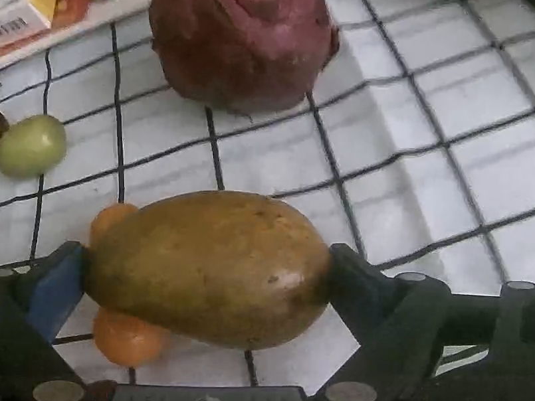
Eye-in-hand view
### Held up as a printed transparency and seen from its printed side, which side of the brown oval fruit at column 214, row 267 would the green fruit at column 30, row 150 be on, right or left?
left

### To keep a napkin apart from the green fruit at column 30, row 150, which side of the photo, left or right, should it be placed on?
right

### With focus locked on the brown oval fruit at column 214, row 267, does the green fruit at column 30, row 150 sit behind the focus or in front of the focus?
behind the focus

